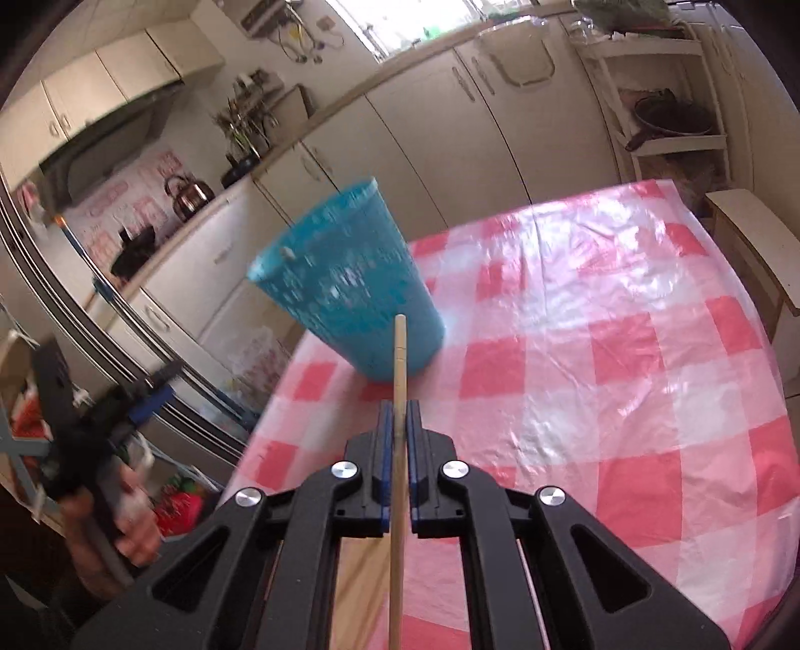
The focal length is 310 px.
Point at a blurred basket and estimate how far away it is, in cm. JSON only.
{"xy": [345, 280], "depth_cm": 21.4}
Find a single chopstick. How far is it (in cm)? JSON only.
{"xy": [400, 350], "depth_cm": 15.3}
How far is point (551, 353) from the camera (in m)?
0.221
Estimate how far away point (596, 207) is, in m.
0.291
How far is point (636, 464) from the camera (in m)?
0.129
